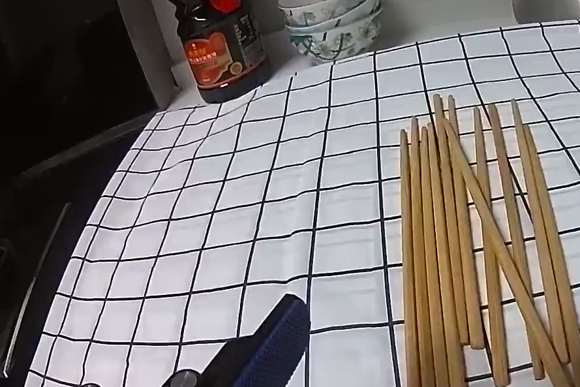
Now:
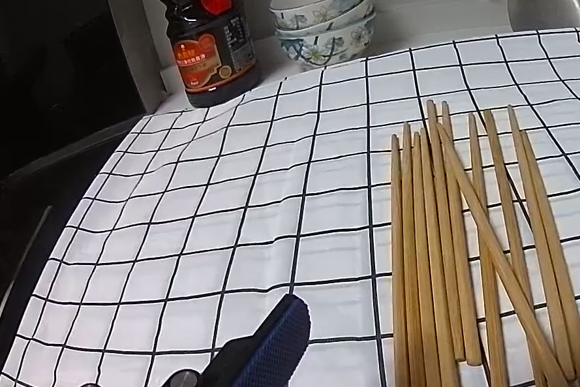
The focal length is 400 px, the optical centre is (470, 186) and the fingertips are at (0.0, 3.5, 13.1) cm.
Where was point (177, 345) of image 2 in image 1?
[203, 335]
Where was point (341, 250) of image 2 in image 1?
[355, 242]
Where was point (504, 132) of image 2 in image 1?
[508, 126]
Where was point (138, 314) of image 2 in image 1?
[164, 307]
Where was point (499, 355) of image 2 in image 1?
[500, 340]
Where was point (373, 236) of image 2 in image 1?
[384, 229]
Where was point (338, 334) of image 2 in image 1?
[353, 321]
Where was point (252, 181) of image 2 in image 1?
[268, 176]
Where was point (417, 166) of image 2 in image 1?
[424, 160]
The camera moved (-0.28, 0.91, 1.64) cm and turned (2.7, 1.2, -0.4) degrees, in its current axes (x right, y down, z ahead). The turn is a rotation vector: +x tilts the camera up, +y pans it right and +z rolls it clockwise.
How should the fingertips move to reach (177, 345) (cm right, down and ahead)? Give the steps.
Same point in image 1: (203, 335)
Lens distortion: too large to triangulate
Depth ≈ 16.7 cm
Right of the camera ≈ -16.4 cm
Down from the camera ≈ 8.9 cm
From the fingertips = (right, down, depth) - fingertips = (-16.4, 8.9, 16.7) - (0.0, 3.5, 13.1) = (-16.4, 5.4, 3.6) cm
Is that point where the fingertips would close? no
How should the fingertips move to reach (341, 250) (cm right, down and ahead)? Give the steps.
Same point in image 1: (355, 242)
Lens distortion: small
Corrected for the turn = (355, 242) rotated by (-2.7, -1.2, 0.4) degrees = (344, 261)
Parallax in y = 261 - 250 = 11 px
Pixels from centre = 261 - 186 = 75 px
Depth = (focal length * move down - pixels from centre * move ahead) / parallax = (400 * 0.91 - 75 * 1.64) / 11 = (364 - 123) / 11 = 241 / 11 = 21.9 cm
Right of the camera ≈ -7.4 cm
Down from the camera ≈ 3.6 cm
From the fingertips = (right, down, depth) - fingertips = (-7.4, 3.6, 21.9) - (0.0, 3.5, 13.1) = (-7.4, 0.1, 8.8) cm
Is that point where the fingertips would close? no
